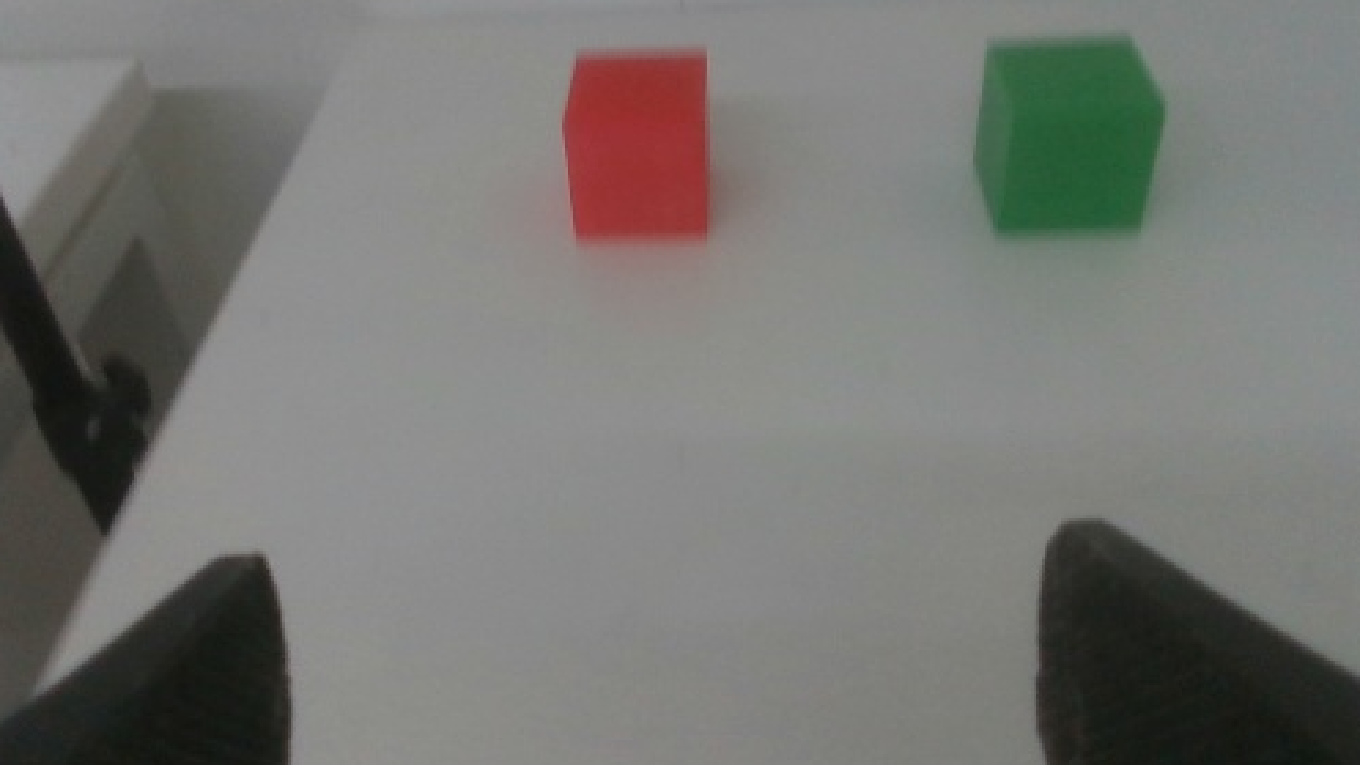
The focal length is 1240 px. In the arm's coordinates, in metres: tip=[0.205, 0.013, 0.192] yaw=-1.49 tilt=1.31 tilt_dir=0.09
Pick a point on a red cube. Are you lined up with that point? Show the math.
Red cube: pixel (634, 143)
Where the gripper would land if lowered straight down: below the picture
Error right in the picture: about -0.009 m
Error up in the picture: about 0.300 m
Picture right, in the arm's axes = (cos(yaw), sin(yaw)) = (cos(-1.49), sin(-1.49)) = (0.081, -0.997)
Picture up, in the arm's axes = (-sin(yaw), cos(yaw)) = (0.997, 0.081)
Move = error right * picture right + error up * picture up = -0.009 * (0.081, -0.997) + 0.300 * (0.997, 0.081) = (0.298, 0.033) m
Goal = tip + move = (0.205, 0.013) + (0.298, 0.033) = (0.503, 0.046) m
Length of the move = sqrt(0.298^2 + 0.033^2) = 0.300 m
Lined up (within 0.02 m)? 0.300 >= 0.02, so no
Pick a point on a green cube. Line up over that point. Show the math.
Green cube: pixel (1070, 135)
Where the gripper would land if lowered straight down: below the picture
Error right in the picture: about 0.138 m
Error up in the picture: about 0.290 m
Picture right, in the arm's axes = (cos(yaw), sin(yaw)) = (cos(-1.49), sin(-1.49)) = (0.081, -0.997)
Picture up, in the arm's axes = (-sin(yaw), cos(yaw)) = (0.997, 0.081)
Move = error right * picture right + error up * picture up = 0.138 * (0.081, -0.997) + 0.290 * (0.997, 0.081) = (0.300, -0.114) m
Goal = tip + move = (0.205, 0.013) + (0.300, -0.114) = (0.505, -0.101) m
Length of the move = sqrt(0.300^2 + (-0.114)^2) = 0.321 m
Lined up before the move (within 0.02 m)? 0.321 >= 0.02, so no
